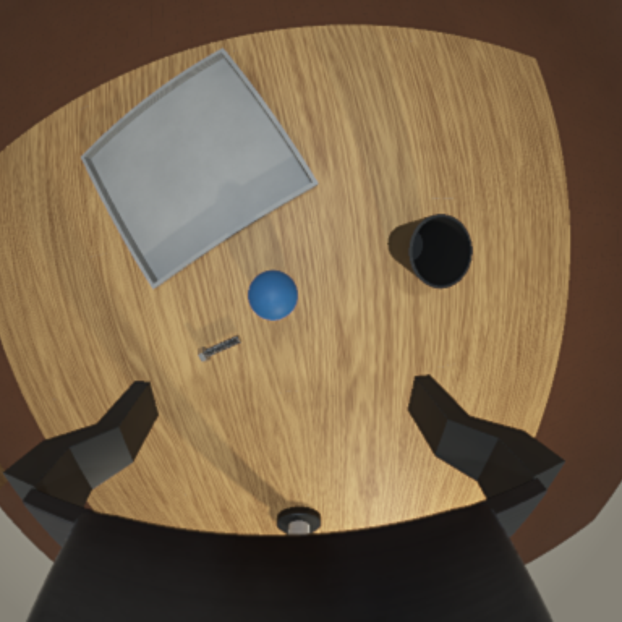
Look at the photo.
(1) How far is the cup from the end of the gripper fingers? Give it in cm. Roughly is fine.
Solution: 28
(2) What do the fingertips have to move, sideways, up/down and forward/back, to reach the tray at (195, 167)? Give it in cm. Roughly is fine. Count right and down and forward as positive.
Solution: [-10, -14, +26]
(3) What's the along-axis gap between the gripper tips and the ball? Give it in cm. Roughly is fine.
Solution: 20
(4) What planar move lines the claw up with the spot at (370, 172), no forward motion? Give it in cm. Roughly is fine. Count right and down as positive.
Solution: [+11, -13]
